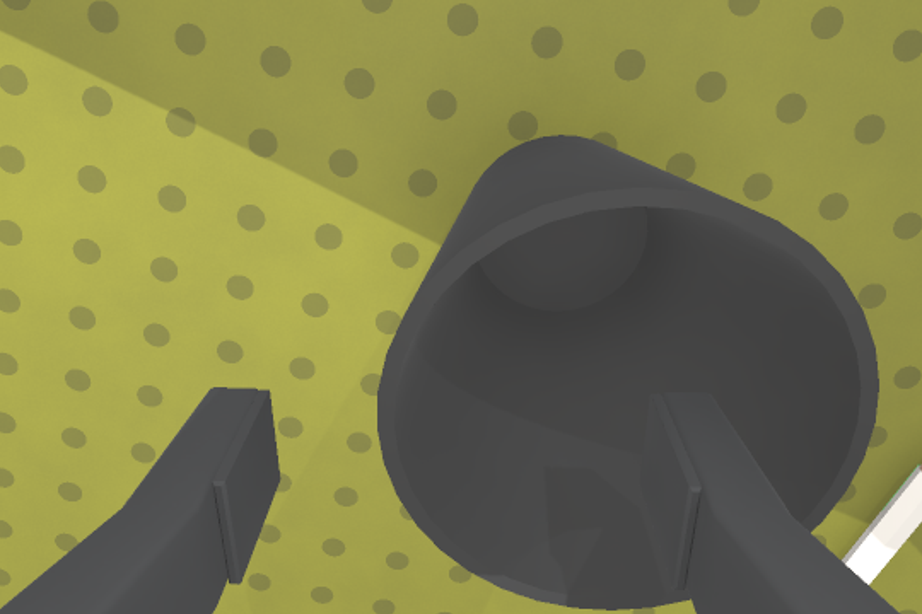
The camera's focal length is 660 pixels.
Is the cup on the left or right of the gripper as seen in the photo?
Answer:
right
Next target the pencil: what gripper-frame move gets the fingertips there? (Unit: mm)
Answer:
153 to the right, 94 down, 78 forward
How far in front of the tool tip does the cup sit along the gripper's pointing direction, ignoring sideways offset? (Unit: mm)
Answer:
61
